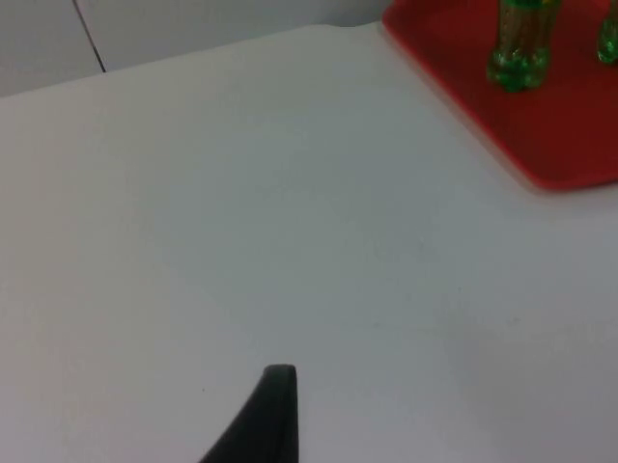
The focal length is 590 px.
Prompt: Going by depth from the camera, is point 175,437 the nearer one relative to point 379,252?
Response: yes

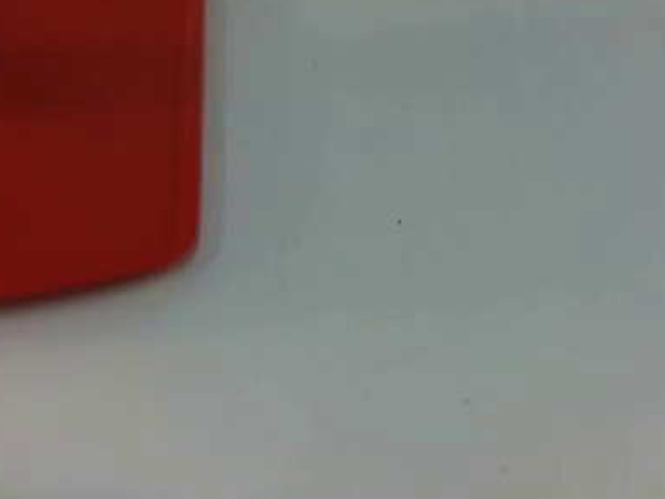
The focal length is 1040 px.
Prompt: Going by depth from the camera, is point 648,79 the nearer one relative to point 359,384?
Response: no

